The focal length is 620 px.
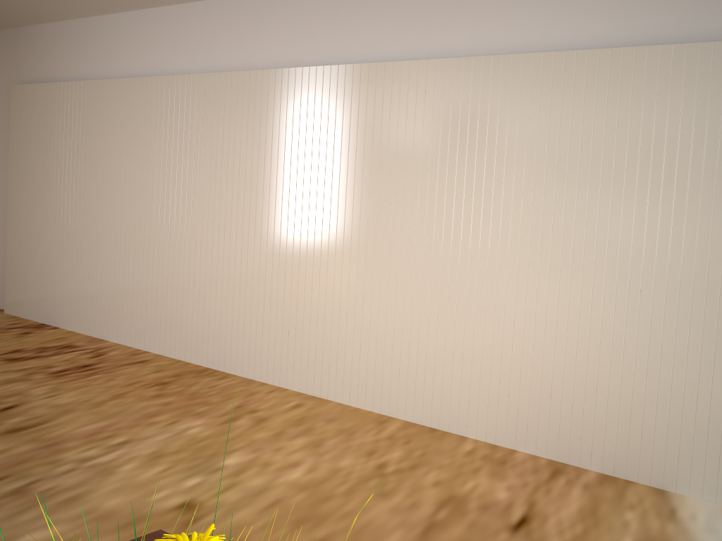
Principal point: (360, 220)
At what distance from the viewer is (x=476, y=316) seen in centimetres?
318

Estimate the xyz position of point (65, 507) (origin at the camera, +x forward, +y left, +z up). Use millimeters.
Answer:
(2319, 1098, -1068)

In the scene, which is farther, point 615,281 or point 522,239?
point 522,239

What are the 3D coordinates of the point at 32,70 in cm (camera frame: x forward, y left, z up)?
(522, 276, 126)

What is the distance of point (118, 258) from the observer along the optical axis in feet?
15.1

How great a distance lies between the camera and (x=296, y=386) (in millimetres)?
3769

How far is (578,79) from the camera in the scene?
2.90 m

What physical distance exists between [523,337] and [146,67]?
10.6 ft

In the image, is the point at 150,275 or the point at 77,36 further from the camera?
the point at 77,36

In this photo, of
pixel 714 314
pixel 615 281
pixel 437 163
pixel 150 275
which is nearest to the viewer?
pixel 714 314

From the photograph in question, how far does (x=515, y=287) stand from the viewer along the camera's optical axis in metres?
3.07

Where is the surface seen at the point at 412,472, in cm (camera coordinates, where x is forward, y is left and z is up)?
(278, -23, -112)

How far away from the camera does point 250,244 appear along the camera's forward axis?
12.9 feet

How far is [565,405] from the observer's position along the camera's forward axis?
9.70 feet

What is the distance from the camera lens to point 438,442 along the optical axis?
313cm

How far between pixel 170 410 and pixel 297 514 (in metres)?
1.26

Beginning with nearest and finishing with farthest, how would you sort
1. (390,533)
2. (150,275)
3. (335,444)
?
(390,533) → (335,444) → (150,275)

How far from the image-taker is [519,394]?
3.07m

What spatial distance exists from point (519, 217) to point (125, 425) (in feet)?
7.27

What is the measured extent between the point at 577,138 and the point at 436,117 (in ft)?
2.39

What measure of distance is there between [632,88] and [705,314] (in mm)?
1032

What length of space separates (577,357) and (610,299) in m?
0.32

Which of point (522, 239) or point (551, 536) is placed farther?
point (522, 239)
